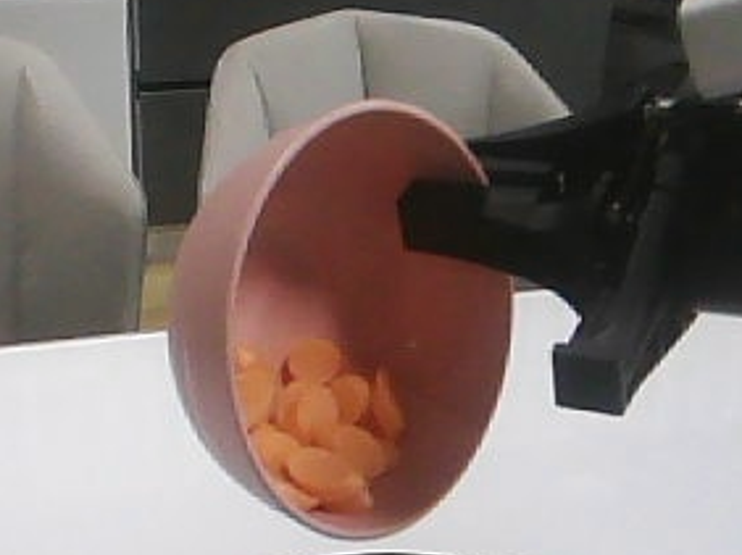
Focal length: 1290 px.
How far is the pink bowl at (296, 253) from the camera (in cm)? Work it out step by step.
Actual size ≈ 12.6 cm
Edge pixels: (292, 130), (394, 530)
Apparent size = √((394 - 292)² + (530 - 130)²) = 413 px
Distance from the camera = focal length × actual size / apparent size = 1290 × 12.6 / 413 = 39.4 cm
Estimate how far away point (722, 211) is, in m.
0.352
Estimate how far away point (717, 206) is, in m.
0.352
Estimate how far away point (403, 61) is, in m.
1.445
